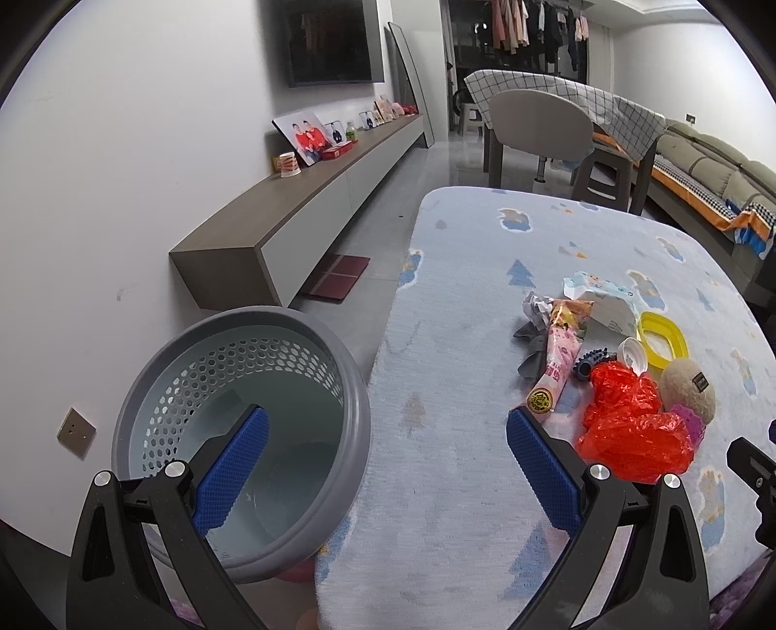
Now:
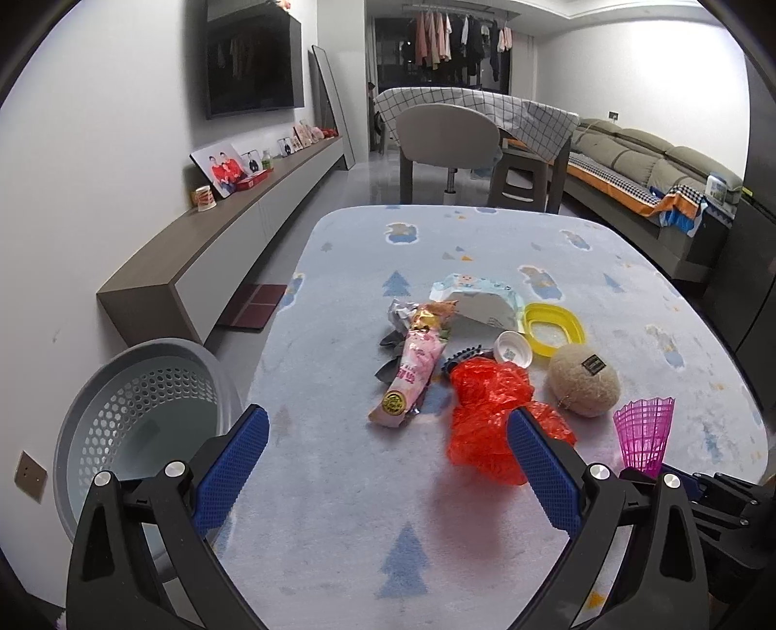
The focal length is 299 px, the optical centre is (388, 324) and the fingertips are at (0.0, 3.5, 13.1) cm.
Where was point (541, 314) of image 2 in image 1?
[652, 323]
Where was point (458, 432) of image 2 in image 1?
[596, 428]
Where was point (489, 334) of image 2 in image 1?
[610, 338]
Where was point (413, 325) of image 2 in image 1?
[554, 321]
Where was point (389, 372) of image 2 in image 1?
[529, 367]
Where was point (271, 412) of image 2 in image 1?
[401, 399]
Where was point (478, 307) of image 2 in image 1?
[606, 309]
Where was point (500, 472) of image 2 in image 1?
[627, 472]
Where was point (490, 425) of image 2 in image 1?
[635, 425]
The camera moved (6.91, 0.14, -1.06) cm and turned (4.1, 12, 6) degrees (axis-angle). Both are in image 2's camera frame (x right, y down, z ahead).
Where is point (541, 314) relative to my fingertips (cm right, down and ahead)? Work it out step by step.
Match in image 1: (652, 323)
Lens distortion: too large to triangulate
Depth ≈ 31.1 cm
Right of the camera ≈ 17.6 cm
Down from the camera ≈ -1.2 cm
Offset = (right, down, depth) − fingertips = (17.6, -1.2, 31.1) − (0.0, 3.5, 13.1) = (17.6, -4.7, 18.0) cm
Between the fingers? no
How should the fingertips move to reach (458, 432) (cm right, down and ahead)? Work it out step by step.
Match in image 1: (596, 428)
Lens distortion: too large to triangulate
Depth ≈ 16.8 cm
Right of the camera ≈ 4.2 cm
Down from the camera ≈ 6.5 cm
Offset = (right, down, depth) − fingertips = (4.2, 6.5, 16.8) − (0.0, 3.5, 13.1) = (4.2, 3.0, 3.7) cm
Between the fingers? no
